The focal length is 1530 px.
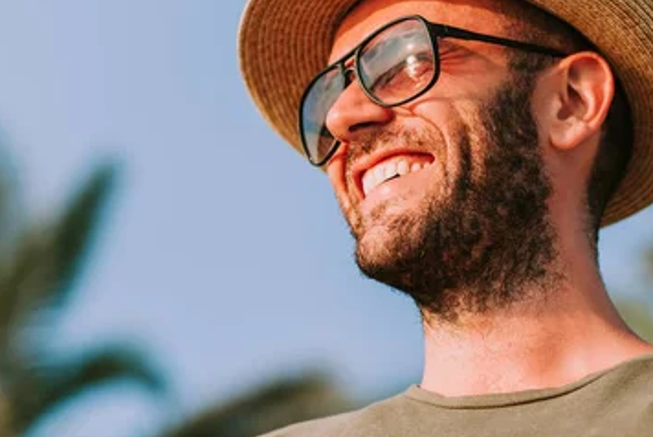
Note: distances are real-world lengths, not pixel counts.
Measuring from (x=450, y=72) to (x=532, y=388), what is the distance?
79 cm

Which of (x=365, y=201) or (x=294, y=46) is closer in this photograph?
(x=365, y=201)

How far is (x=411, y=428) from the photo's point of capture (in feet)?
9.78

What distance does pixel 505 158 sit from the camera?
11.1ft

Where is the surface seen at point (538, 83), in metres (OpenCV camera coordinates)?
(0.49, -0.31, 3.54)

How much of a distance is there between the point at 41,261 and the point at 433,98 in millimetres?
7793

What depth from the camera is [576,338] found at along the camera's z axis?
3.17 metres

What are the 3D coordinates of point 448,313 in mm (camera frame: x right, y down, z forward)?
(265, 205, 3312)

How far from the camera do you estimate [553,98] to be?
3548mm

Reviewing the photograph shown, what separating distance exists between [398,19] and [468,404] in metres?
1.04

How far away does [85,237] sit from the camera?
36.4 feet

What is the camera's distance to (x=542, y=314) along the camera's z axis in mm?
3225

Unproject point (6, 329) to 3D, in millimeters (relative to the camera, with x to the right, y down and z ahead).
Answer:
(-2162, 750, 10496)

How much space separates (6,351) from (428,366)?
753cm

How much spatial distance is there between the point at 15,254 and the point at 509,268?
787 centimetres

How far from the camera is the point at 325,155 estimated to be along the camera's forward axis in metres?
3.71

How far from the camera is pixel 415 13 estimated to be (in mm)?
3654

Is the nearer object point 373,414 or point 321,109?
point 373,414

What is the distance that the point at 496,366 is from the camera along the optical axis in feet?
10.3

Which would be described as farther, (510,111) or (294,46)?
(294,46)

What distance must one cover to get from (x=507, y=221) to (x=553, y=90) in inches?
16.1
